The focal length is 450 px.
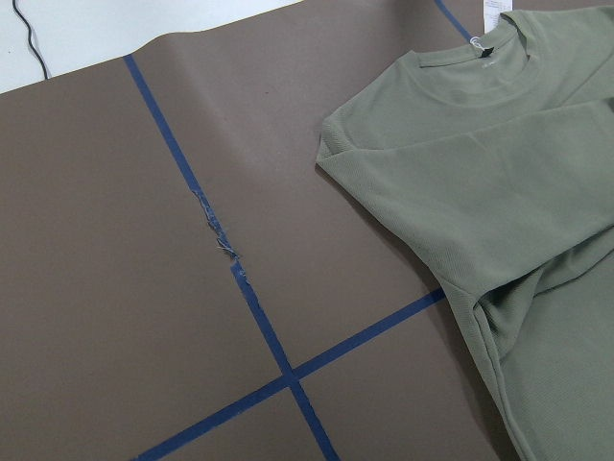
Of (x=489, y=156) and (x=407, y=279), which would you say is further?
(x=489, y=156)

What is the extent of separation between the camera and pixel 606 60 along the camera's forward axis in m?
0.57

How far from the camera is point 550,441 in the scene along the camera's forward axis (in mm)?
373

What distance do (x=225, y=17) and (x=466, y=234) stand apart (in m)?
0.51

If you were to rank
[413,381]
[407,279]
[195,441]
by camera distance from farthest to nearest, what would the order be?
1. [407,279]
2. [413,381]
3. [195,441]

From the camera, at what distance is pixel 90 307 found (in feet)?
1.27

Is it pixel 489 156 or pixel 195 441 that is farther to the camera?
pixel 489 156

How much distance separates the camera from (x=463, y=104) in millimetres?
522

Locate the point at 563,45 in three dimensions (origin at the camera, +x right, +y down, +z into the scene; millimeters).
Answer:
(334, -244, 579)

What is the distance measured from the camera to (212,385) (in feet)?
1.21

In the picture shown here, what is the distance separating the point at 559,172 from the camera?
0.49m

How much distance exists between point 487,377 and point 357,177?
22.3cm

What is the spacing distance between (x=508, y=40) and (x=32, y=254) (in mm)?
598

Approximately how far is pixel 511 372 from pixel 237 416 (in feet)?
0.79

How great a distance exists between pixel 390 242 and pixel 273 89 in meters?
0.22

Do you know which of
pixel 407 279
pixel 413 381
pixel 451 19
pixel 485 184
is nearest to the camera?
pixel 413 381

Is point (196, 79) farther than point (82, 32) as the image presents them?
No

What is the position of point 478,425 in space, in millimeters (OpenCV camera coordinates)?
(143, 162, 374)

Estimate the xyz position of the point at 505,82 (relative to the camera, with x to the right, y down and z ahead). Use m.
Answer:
(0.240, -0.184, 0.542)

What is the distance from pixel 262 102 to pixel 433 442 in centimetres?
37.6

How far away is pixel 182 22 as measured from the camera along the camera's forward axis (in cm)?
68.1

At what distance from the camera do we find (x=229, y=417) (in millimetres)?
361

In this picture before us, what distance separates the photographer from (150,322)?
15.23 inches
